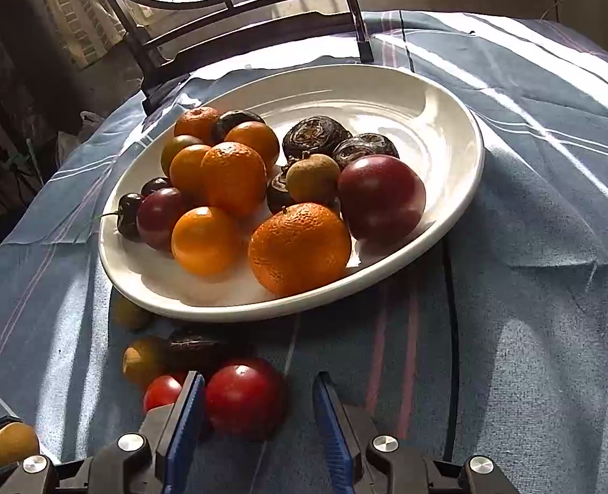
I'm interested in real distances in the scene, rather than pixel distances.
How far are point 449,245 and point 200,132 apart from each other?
0.653ft

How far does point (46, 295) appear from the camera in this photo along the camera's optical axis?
0.228m

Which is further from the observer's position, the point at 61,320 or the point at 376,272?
the point at 61,320

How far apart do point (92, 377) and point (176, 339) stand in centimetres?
8.7

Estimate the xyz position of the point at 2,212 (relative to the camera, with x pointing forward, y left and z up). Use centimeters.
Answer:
(197.5, 254.3, 42.8)

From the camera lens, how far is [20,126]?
1.230 m

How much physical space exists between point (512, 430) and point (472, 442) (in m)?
0.016

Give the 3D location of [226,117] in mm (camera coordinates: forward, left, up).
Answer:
(243, 58, 104)

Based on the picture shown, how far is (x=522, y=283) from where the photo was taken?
13.1cm

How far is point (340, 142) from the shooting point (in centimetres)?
19.7

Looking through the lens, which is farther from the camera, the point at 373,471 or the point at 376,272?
the point at 376,272

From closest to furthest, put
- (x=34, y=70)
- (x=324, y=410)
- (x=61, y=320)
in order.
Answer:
(x=324, y=410) → (x=61, y=320) → (x=34, y=70)

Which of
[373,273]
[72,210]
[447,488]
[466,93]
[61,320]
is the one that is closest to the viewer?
[447,488]

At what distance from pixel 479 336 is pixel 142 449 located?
0.124 meters

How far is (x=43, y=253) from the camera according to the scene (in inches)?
11.02

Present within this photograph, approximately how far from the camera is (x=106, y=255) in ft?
0.568

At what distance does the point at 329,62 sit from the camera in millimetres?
400

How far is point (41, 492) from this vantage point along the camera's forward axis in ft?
0.132

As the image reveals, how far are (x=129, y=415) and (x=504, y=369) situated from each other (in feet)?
0.569

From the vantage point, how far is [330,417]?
3.45 inches

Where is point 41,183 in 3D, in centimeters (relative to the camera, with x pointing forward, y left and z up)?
(146.1, 148.6, 43.9)

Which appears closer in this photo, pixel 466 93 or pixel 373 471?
pixel 373 471

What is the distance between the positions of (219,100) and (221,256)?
7.89 inches
